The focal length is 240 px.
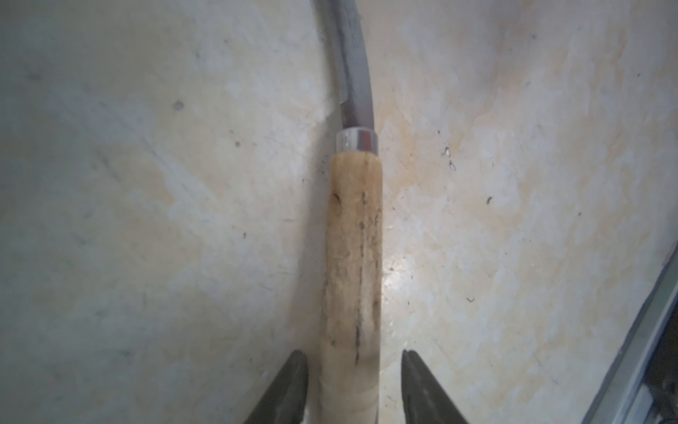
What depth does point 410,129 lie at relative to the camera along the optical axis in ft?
0.35

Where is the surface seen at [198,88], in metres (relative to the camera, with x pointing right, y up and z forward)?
(-0.049, 0.042, 0.077)

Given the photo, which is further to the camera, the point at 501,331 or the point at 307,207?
the point at 501,331

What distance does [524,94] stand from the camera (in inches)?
5.31

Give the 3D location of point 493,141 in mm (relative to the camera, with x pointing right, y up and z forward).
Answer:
(79, 42, 128)

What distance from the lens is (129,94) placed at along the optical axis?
0.07m

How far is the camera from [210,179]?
0.08m

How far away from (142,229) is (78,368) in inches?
1.59

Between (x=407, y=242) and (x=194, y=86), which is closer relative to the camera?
(x=194, y=86)

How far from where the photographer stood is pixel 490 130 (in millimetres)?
127

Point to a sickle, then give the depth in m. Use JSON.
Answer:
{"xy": [352, 238], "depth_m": 0.079}

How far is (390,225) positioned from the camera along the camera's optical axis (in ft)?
0.35

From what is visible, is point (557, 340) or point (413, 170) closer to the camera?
point (413, 170)

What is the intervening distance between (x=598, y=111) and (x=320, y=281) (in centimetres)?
21.6

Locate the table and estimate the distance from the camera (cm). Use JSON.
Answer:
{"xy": [147, 184], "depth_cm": 7.3}

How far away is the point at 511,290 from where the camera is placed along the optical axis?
13.8 cm

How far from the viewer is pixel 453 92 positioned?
116mm

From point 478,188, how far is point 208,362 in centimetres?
14.0

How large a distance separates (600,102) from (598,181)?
50mm
